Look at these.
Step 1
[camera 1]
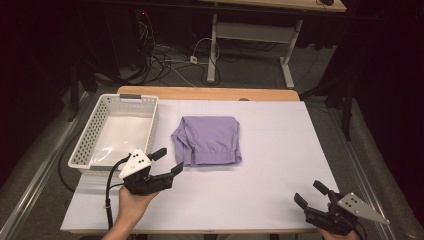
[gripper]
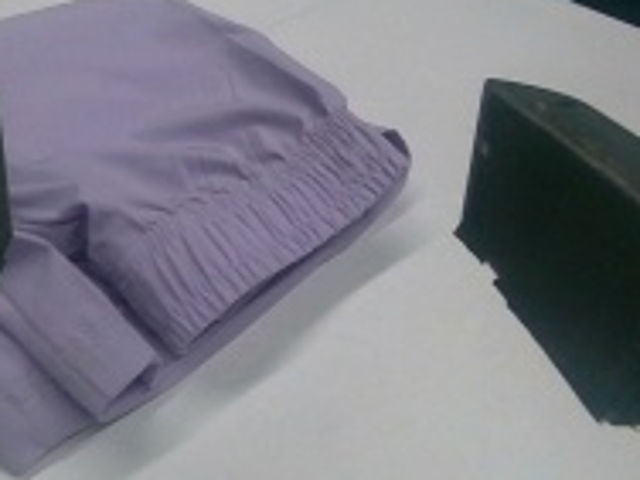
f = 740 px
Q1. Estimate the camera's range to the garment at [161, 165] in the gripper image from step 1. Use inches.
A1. 10.9 in.

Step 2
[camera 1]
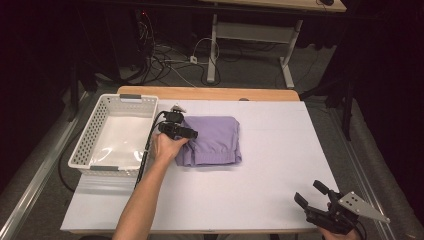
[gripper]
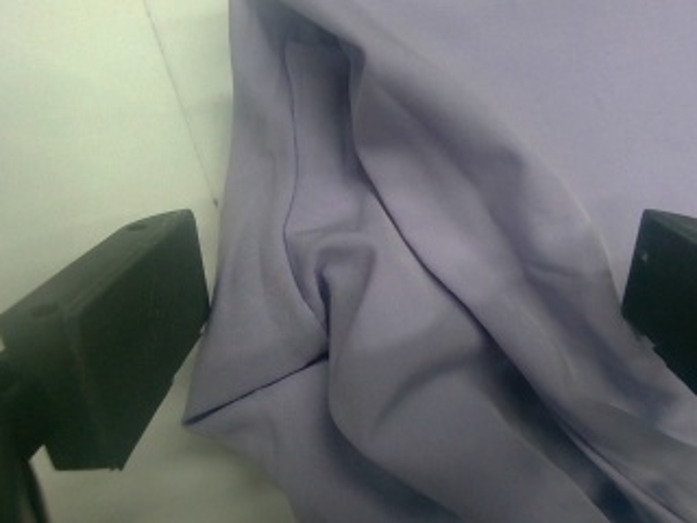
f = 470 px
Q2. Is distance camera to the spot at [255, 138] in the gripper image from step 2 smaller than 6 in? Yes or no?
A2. yes

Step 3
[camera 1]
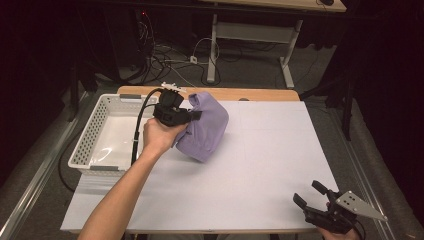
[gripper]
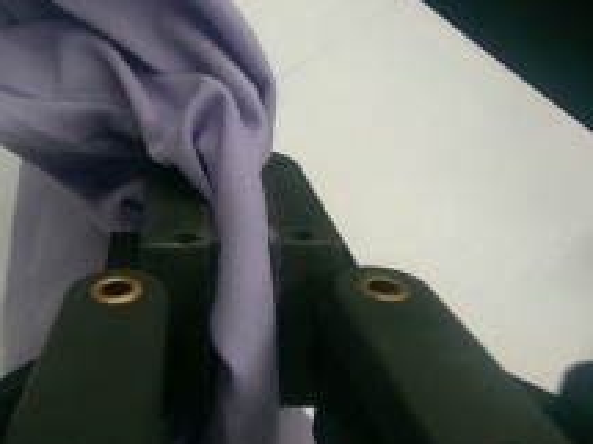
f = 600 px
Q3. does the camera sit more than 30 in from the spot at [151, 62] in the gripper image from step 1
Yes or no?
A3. no

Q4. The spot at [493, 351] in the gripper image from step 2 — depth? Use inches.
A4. The spot at [493, 351] in the gripper image from step 2 sits about 3.4 in away.

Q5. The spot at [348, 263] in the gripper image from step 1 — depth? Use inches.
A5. The camera is 11.9 in from the spot at [348, 263] in the gripper image from step 1.

